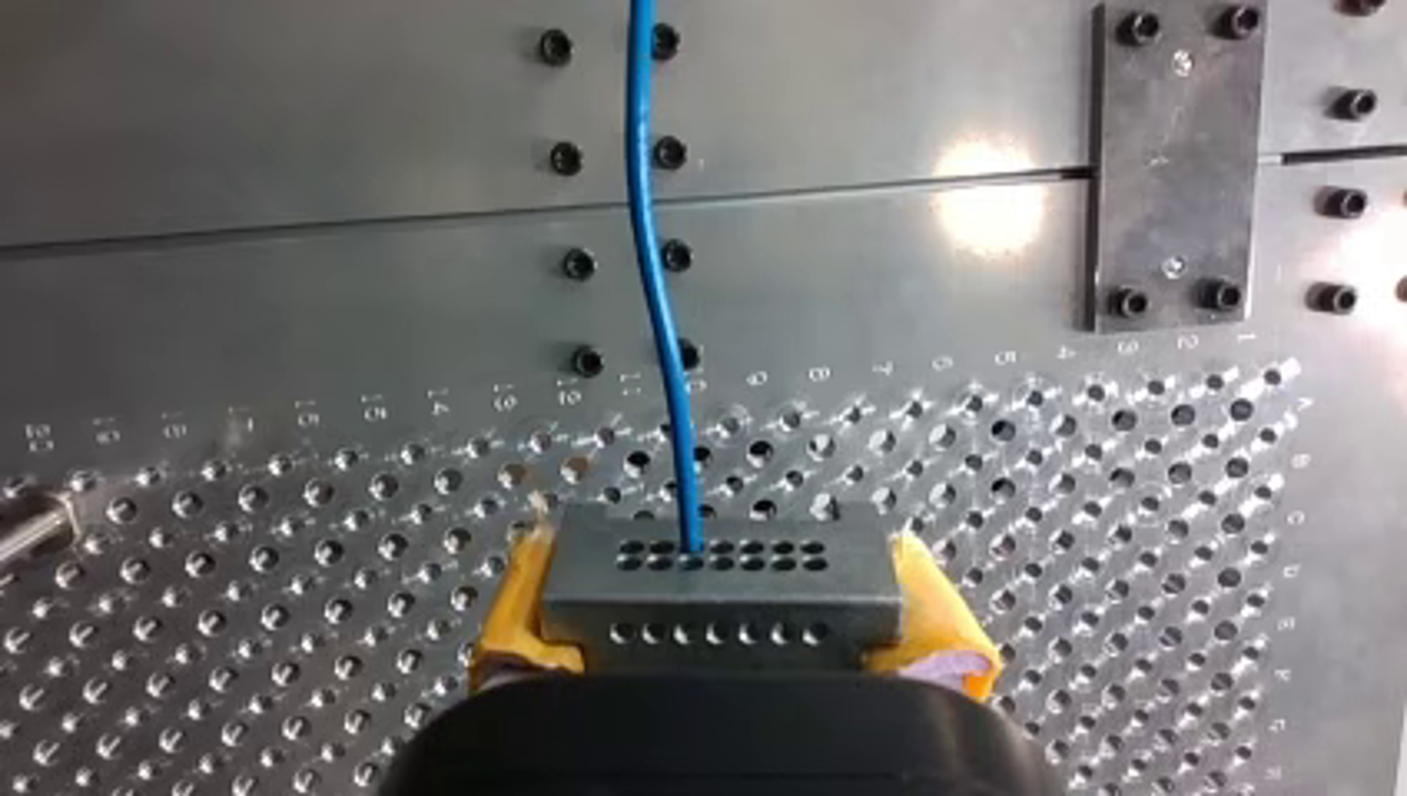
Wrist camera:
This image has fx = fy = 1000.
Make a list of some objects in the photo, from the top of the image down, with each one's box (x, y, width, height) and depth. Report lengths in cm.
- gray metal plate: [1088, 0, 176, 332], 30.3 cm
- black bolt: [650, 23, 30, 40], 28.7 cm
- black bolt: [538, 30, 36, 36], 28.7 cm
- black bolt: [1331, 90, 46, 33], 30.6 cm
- black bolt: [654, 136, 33, 33], 29.6 cm
- black bolt: [551, 143, 33, 33], 29.5 cm
- gray metal plate: [0, 182, 1307, 611], 31.2 cm
- black bolt: [1324, 189, 46, 30], 31.3 cm
- black bolt: [660, 239, 34, 33], 30.4 cm
- black bolt: [561, 249, 36, 33], 30.3 cm
- black bolt: [1198, 279, 46, 33], 31.6 cm
- black bolt: [1311, 285, 46, 30], 32.4 cm
- black bolt: [1108, 289, 43, 29], 31.1 cm
- black bolt: [571, 345, 33, 33], 31.0 cm

